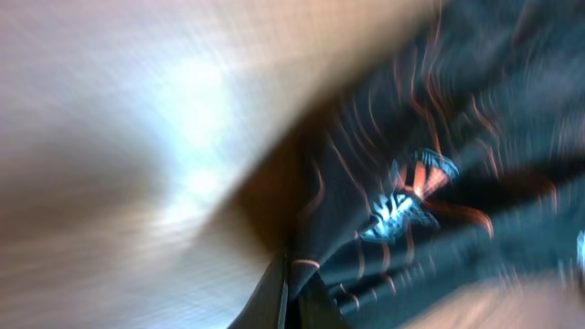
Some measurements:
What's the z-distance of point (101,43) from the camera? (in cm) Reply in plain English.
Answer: Roughly 12.5 centimeters from the viewpoint.
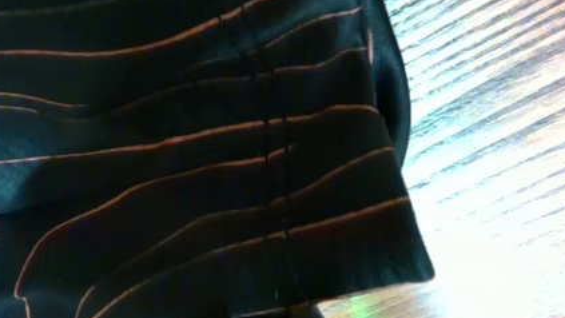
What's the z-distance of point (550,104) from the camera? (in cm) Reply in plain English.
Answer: Roughly 9.6 centimeters from the viewpoint.
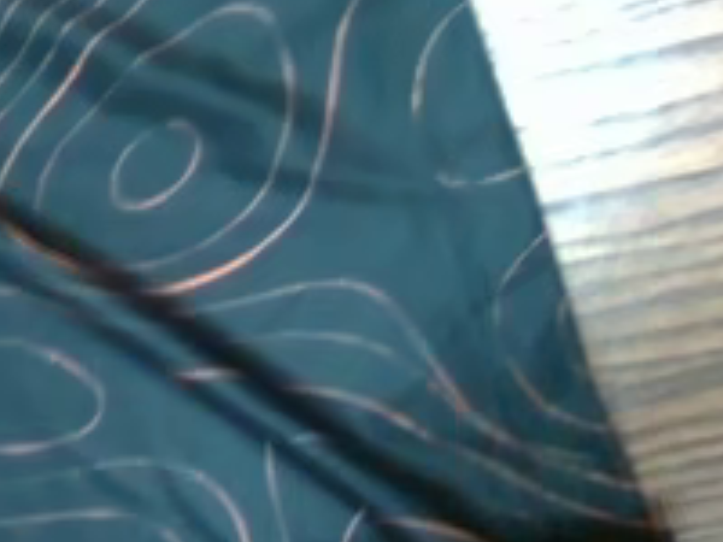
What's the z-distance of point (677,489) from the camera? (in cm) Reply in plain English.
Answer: Roughly 27.2 centimeters from the viewpoint.
